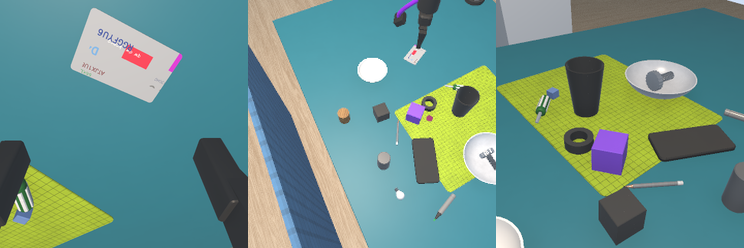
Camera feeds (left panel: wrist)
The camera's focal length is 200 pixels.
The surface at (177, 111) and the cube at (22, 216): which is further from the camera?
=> cube at (22, 216)
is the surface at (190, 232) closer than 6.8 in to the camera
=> nope
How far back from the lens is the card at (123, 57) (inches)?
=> 7.0
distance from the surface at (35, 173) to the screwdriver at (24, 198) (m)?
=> 0.037
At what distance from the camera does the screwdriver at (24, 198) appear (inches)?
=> 10.4
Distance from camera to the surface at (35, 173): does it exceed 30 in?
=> nope
